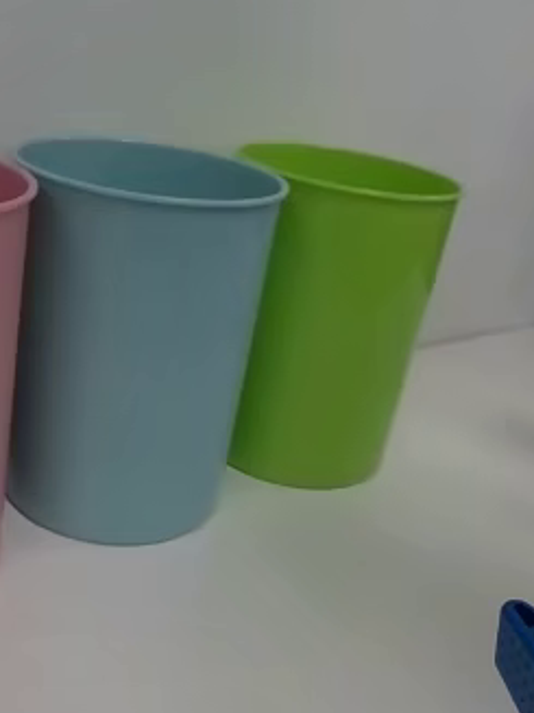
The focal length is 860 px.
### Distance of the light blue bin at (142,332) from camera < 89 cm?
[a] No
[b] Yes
b

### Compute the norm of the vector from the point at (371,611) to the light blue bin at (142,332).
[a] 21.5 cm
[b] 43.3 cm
a

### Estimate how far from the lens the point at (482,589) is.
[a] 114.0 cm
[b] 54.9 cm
b

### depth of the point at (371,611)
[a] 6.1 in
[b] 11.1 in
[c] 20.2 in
c

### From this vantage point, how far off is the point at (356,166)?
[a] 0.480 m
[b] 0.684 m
b

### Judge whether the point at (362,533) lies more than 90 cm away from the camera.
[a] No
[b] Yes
a

